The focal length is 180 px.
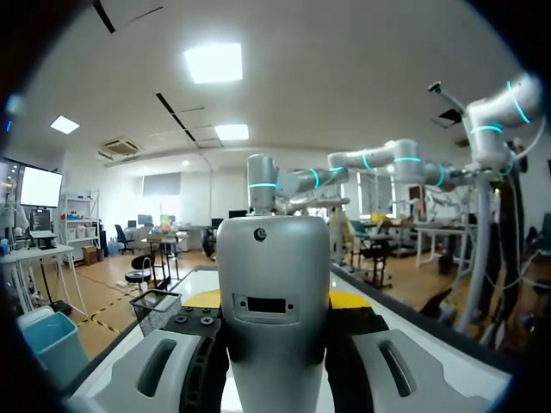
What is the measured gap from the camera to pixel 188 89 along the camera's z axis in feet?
5.632

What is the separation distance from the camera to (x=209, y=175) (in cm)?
490.6

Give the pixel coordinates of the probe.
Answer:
(271, 319)

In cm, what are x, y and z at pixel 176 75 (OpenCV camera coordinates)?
(-119.5, -158.7, 138.6)

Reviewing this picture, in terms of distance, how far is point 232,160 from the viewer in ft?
14.916

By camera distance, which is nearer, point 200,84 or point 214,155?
point 200,84

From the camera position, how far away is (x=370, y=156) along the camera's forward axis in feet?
2.385

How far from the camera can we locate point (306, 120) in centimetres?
285.8

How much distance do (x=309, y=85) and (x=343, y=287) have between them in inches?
91.67

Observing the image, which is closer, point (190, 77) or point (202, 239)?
point (190, 77)

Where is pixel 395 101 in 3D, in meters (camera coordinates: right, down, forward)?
(1.697, -1.645, 1.900)

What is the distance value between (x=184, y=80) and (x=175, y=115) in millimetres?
914

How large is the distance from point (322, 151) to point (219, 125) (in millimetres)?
2465

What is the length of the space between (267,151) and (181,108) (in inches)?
89.51

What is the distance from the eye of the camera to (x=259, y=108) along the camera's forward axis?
2.469m

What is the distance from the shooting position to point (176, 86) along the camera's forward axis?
1588mm

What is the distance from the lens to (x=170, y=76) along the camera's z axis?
4.472 ft

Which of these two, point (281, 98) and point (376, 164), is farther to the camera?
point (281, 98)
